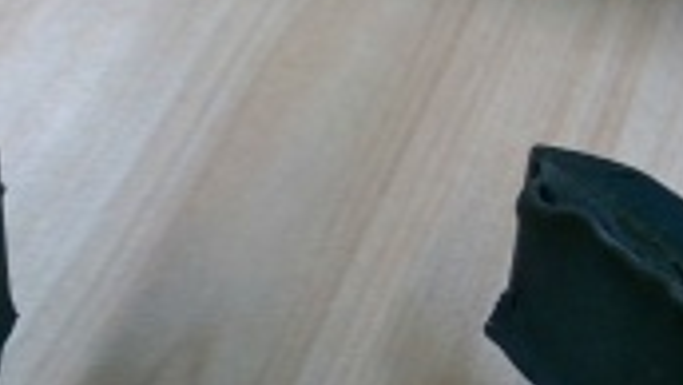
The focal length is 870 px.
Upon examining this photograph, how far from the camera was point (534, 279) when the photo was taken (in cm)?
9.7

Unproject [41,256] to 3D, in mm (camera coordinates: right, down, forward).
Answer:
(-43, 9, 120)

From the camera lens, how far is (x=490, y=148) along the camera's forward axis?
0.442ft

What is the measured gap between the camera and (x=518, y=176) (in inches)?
5.24

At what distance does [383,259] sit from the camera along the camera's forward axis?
125 mm

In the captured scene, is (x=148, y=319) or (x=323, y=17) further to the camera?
(x=323, y=17)

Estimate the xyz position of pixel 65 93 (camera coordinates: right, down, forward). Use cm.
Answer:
(-4.4, -1.6, 13.3)

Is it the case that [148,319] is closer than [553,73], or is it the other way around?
[148,319]

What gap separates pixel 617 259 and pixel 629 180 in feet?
0.042

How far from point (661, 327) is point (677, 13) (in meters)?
0.085

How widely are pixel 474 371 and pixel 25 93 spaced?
3.14 inches

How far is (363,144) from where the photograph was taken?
0.437ft

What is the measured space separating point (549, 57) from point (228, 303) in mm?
65

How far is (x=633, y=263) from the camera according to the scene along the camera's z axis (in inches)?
3.23

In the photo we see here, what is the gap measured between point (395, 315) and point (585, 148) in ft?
0.131

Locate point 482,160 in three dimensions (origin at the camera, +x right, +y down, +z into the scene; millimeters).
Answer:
(20, -5, 134)

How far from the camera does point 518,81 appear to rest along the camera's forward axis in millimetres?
141

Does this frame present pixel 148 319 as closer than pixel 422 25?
Yes

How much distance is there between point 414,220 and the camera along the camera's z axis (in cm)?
12.8

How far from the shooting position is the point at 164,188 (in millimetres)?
127
